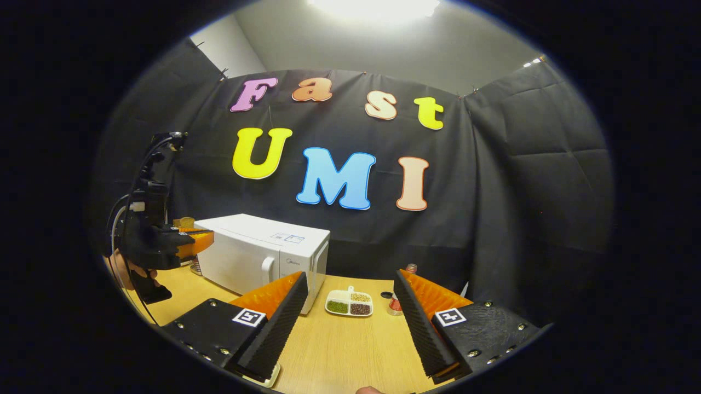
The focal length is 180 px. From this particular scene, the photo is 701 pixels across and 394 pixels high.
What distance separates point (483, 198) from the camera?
692 mm

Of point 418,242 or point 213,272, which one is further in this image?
point 418,242

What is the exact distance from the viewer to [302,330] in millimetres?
325

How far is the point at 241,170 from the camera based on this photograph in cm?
78.2

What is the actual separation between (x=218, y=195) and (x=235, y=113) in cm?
57.8

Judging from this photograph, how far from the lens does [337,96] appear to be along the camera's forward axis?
0.84 metres

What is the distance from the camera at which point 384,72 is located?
0.90m

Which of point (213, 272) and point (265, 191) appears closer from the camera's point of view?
point (213, 272)

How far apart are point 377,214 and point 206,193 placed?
956 mm

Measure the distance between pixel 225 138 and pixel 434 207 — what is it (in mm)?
1233

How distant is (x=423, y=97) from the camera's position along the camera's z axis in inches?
34.66

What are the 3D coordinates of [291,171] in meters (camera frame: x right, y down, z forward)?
(-0.288, -0.160, 0.805)

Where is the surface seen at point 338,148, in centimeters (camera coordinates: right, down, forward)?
(-5.8, -29.2, 82.3)

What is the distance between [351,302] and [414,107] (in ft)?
3.75

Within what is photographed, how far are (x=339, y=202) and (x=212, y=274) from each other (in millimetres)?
636

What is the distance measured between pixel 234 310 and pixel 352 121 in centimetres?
94.4

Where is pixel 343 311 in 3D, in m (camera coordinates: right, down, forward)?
(-0.023, 0.381, 0.438)

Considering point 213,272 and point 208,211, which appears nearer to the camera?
point 213,272

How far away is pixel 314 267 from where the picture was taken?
0.44 meters

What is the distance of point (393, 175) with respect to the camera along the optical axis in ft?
2.71

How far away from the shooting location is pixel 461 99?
85.4cm
